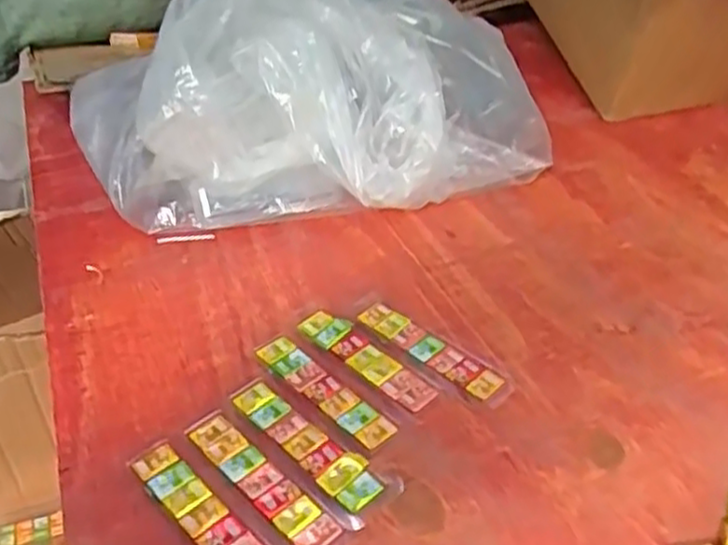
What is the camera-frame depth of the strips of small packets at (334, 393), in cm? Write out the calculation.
Opposite edges: (266, 343), (385, 440)
Real size parallel to the image plane ≈ 10.4 cm
Size in the image = √((385 − 266)² + (440 − 343)²) = 154 px
Focal length ≈ 740 px
Distance from the camera = focal length × real size / size in the image = 740 × 10.4 / 154 = 50.0 cm
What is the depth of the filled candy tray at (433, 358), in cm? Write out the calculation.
Opposite edges: (363, 305), (502, 398)
Real size parallel to the image plane ≈ 12.0 cm
Size in the image = √((502 − 363)² + (398 − 305)²) = 167 px
Distance from the camera = focal length × real size / size in the image = 740 × 12.0 / 167 = 53.2 cm
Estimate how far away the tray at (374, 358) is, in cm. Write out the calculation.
Opposite edges: (309, 315), (429, 403)
Real size parallel to the image plane ≈ 10.5 cm
Size in the image = √((429 − 309)² + (403 − 315)²) = 149 px
Distance from the camera = focal length × real size / size in the image = 740 × 10.5 / 149 = 52.1 cm
